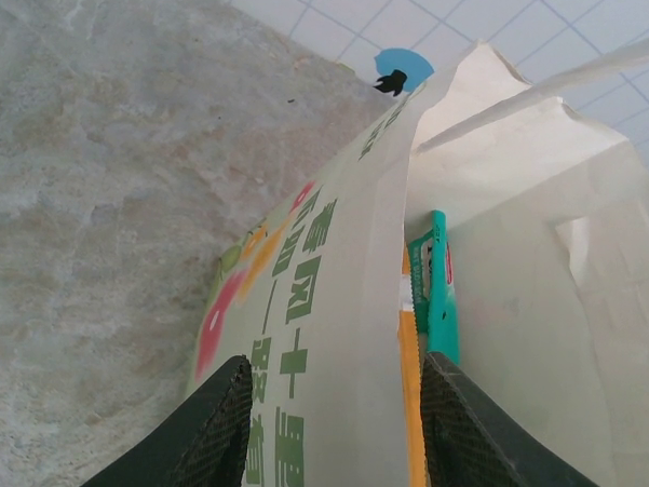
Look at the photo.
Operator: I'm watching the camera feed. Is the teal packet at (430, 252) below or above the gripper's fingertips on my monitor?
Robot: Above
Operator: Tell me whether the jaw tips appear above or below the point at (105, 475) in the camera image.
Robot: Above
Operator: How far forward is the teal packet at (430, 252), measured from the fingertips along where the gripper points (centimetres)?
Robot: 16.2 centimetres
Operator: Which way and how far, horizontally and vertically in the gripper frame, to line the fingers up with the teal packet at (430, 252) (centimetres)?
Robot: Right by 6.0 centimetres and down by 6.3 centimetres
